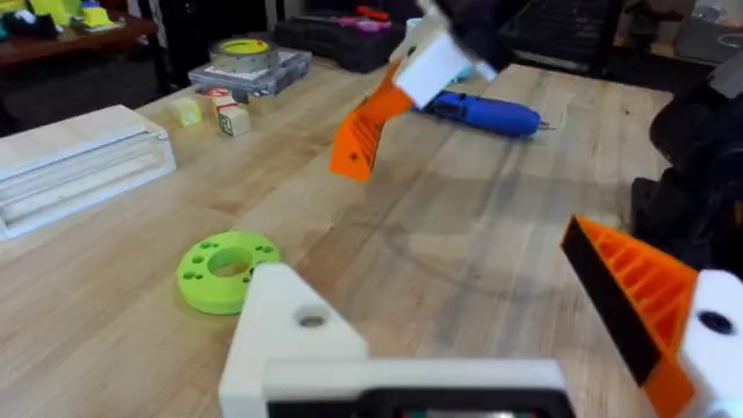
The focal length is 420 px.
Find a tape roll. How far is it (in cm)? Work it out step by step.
Pixel: (240, 53)
Edges: (210, 55), (278, 55)
Span in pixels = 278 - 210 = 68 px
Actual span ≈ 10.9 cm
Depth = focal length * actual span / span in pixels = 420 * 10.9 / 68 = 67.3 cm
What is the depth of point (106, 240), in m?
0.416
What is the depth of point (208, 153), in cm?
55.5
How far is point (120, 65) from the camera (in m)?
3.201
